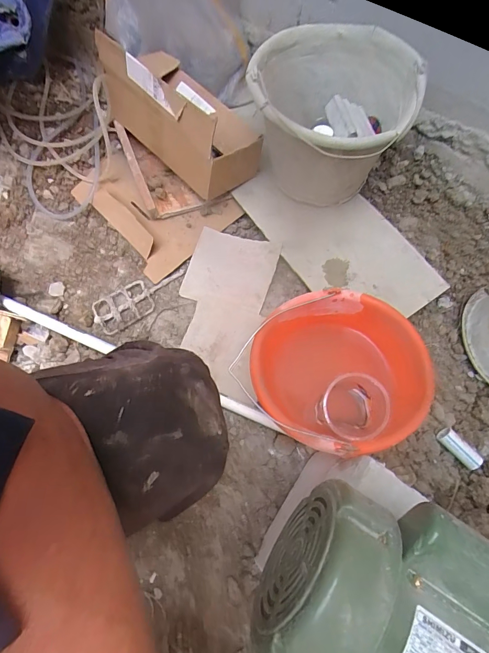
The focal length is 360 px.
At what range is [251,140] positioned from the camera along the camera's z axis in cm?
69.6

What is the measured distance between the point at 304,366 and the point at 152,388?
1.352 feet

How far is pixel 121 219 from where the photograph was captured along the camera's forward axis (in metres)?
0.785

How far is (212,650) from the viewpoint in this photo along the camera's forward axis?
1.783 ft

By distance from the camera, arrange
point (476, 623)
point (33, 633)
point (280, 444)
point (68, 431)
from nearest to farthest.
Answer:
point (33, 633)
point (68, 431)
point (476, 623)
point (280, 444)

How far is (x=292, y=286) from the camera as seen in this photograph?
0.720 metres

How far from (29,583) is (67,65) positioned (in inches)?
43.84

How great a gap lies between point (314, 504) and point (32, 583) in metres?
0.257

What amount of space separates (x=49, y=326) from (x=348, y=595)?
0.685m

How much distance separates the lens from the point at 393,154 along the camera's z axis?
2.622 feet

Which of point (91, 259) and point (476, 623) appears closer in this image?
point (476, 623)

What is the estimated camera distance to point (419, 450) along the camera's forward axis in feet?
2.141

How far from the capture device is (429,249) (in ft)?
2.510

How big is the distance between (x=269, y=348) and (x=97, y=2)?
3.731ft

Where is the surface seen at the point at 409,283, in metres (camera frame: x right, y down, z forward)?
(0.313, -0.081, 0.686)

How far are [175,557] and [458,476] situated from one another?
1.726 ft

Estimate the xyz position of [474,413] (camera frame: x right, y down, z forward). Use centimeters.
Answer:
(43.9, 16.5, 69.0)

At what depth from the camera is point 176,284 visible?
2.483 ft

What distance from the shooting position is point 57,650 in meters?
0.161

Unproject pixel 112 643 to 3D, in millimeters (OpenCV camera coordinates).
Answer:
(-61, 148, 169)

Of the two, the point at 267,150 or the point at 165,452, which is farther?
the point at 267,150

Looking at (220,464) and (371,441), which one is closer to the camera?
(220,464)

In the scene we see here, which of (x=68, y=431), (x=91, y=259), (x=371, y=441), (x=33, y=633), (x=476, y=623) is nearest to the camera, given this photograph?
(x=33, y=633)
